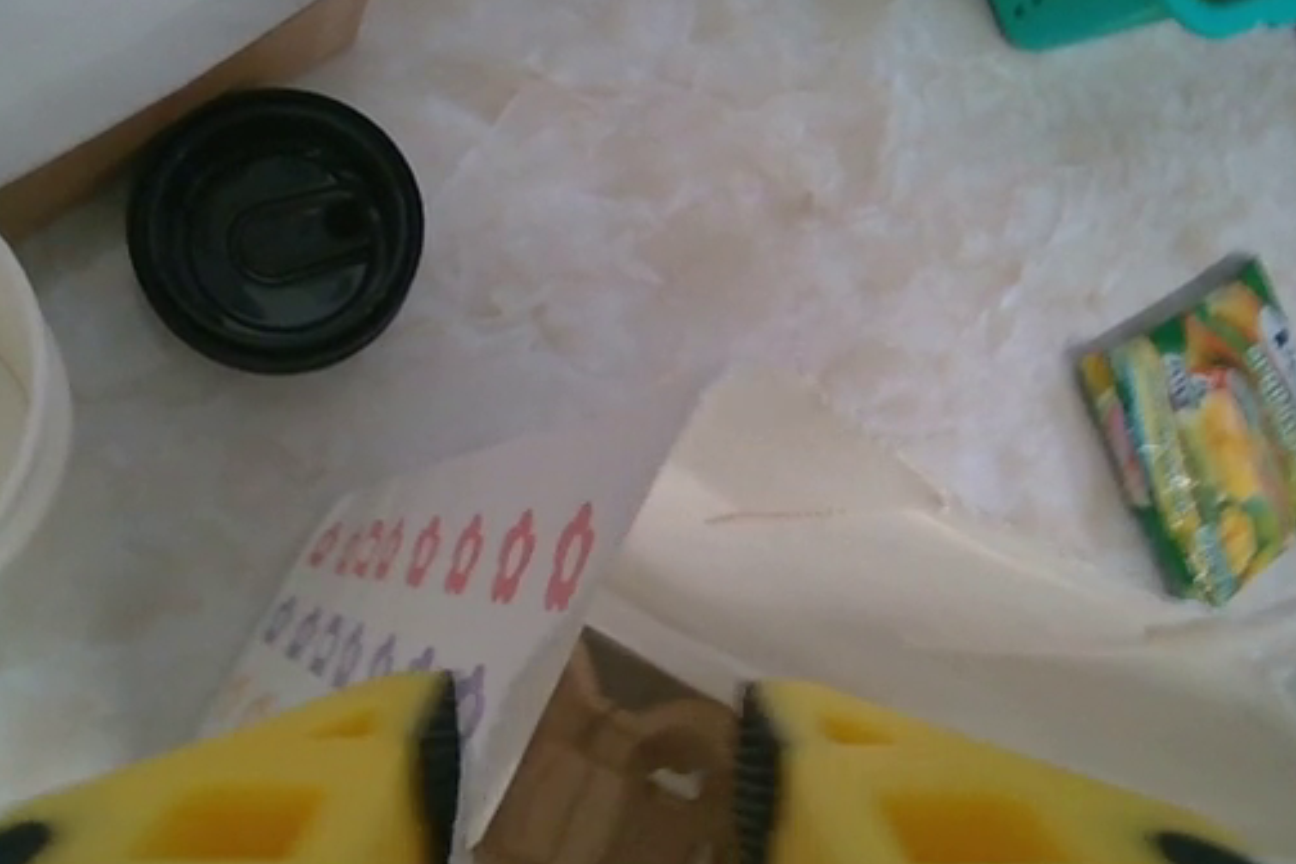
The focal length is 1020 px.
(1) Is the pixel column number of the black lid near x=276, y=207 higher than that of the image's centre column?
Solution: no
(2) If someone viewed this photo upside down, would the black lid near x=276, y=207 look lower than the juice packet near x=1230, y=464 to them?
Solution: yes
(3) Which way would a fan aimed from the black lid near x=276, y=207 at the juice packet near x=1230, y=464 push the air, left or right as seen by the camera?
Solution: right
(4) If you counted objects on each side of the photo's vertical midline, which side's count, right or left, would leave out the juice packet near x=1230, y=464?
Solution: left
